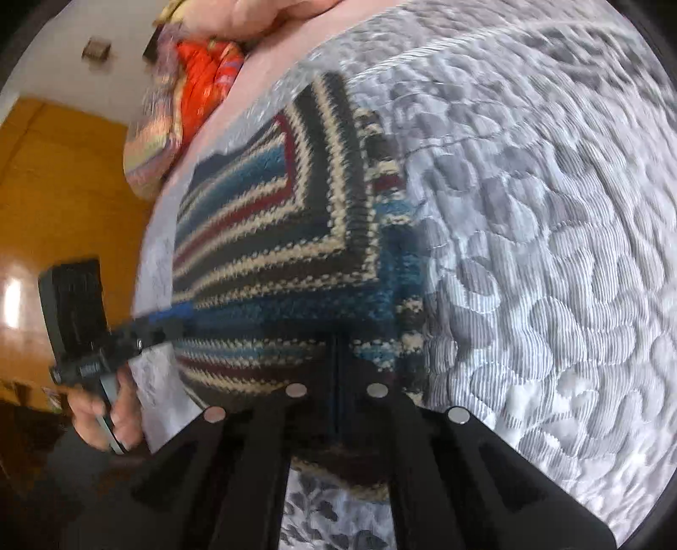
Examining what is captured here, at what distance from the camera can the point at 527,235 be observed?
0.090 meters

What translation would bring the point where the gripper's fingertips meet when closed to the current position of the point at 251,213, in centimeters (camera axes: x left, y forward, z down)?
(6.1, 3.6, -8.1)

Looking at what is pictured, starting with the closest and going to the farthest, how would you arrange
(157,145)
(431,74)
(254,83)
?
(431,74), (254,83), (157,145)

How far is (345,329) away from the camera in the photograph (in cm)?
11.6

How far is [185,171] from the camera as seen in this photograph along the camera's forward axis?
55.4cm

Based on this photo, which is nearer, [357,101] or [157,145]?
[357,101]

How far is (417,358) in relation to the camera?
0.106 m

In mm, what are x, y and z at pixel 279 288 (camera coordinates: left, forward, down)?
(34, 142, 5)

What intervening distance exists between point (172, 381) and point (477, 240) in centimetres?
41.3

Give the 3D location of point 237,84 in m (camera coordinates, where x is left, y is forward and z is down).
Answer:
(0.279, 0.518, -0.527)

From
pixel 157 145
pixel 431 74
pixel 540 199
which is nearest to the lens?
pixel 540 199

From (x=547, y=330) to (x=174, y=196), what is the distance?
0.737m

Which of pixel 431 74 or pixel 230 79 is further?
pixel 230 79

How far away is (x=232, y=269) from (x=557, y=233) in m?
0.190

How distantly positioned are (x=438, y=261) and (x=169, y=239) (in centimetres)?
55.5

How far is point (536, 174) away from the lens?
90 millimetres

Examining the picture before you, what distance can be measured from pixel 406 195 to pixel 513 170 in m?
0.059

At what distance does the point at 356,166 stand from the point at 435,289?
0.075m

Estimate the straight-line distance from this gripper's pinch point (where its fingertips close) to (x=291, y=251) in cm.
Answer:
5.9

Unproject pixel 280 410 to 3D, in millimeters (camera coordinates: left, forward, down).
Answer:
(19, 72, 41)

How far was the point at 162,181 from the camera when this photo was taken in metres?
0.698

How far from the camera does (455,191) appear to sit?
0.376ft

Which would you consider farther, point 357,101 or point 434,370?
point 357,101

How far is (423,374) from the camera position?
0.340 ft

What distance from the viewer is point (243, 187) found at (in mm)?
178

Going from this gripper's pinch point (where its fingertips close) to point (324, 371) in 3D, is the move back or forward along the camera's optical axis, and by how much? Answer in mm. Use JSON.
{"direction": "back", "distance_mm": 34}

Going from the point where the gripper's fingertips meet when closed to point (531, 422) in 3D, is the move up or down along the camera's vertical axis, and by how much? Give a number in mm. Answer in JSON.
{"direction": "down", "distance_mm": 22}
